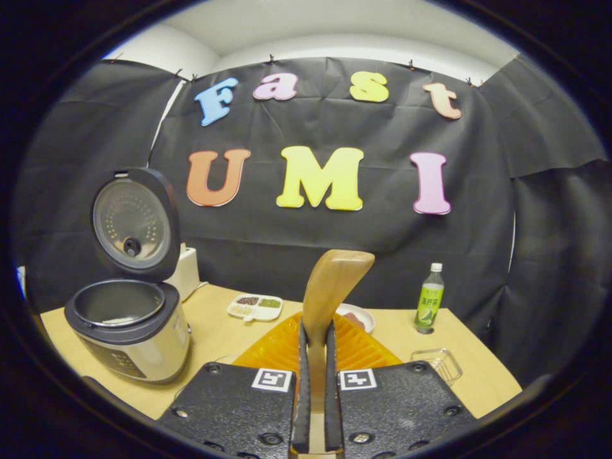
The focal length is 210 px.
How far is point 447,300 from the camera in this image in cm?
67.2

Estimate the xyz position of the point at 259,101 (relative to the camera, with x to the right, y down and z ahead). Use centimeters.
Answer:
(-24.4, -73.7, 82.3)

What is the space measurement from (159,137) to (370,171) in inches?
47.39

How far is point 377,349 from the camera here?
0.082m

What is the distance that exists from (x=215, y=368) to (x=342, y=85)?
1174mm

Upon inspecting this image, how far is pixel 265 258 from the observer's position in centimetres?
81.1

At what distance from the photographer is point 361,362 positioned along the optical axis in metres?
0.072

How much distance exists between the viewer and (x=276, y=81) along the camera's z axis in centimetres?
81.3

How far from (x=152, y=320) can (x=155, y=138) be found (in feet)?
4.012

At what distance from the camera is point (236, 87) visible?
832 mm

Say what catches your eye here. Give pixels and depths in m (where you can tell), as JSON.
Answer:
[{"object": "wooden spoon", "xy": [331, 284], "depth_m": 0.100}, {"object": "wire chopstick holder", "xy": [439, 363]}, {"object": "green-labelled bottle", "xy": [429, 299], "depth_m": 0.433}, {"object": "white box", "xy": [186, 273], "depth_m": 0.583}, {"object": "small divided dish", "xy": [254, 306], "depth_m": 0.570}, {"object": "table", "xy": [211, 338], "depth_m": 0.380}]

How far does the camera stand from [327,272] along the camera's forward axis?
10.0 cm

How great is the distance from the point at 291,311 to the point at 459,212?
0.784 meters

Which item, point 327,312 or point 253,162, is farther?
point 253,162

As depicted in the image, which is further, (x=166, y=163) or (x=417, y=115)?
(x=166, y=163)

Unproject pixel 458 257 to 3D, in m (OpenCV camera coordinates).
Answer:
(0.629, 0.130, 0.669)

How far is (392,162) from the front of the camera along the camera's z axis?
748 millimetres

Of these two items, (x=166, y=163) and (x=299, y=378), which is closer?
(x=299, y=378)
